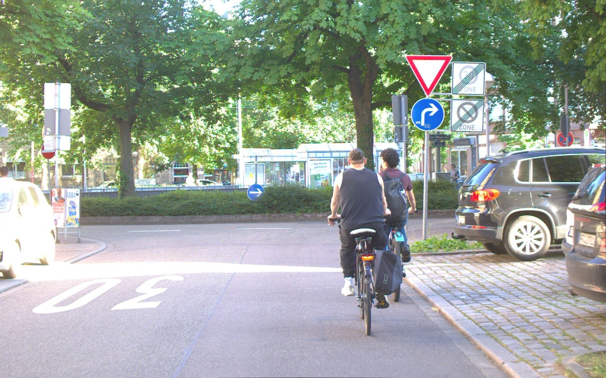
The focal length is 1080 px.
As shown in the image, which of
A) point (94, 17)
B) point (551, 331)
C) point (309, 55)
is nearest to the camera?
point (551, 331)

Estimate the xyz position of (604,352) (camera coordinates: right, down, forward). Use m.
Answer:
(2.43, 1.33, 8.67)

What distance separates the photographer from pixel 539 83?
39.3m

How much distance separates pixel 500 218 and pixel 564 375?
844cm

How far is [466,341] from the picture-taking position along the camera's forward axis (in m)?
9.68

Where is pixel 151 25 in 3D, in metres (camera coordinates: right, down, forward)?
(-5.25, -5.57, 38.06)

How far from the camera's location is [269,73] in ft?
114

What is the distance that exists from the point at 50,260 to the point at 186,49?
72.9 feet

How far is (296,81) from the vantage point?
39730 mm

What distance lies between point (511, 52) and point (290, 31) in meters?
9.54

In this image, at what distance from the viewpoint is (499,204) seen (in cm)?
1614

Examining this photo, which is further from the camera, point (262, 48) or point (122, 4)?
point (122, 4)

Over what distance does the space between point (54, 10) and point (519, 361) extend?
24.1 metres

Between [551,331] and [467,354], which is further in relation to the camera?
[551,331]

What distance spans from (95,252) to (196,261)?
3.79 meters

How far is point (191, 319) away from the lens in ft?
36.9

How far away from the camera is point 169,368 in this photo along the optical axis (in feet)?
27.3

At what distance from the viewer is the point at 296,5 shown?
37.9 m

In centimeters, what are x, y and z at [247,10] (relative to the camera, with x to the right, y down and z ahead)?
(-179, -581, 3606)

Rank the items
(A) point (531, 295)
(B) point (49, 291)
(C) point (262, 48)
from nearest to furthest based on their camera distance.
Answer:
(A) point (531, 295) → (B) point (49, 291) → (C) point (262, 48)

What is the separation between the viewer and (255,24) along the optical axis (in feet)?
125

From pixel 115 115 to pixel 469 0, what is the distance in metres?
14.4

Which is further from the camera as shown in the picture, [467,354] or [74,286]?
[74,286]
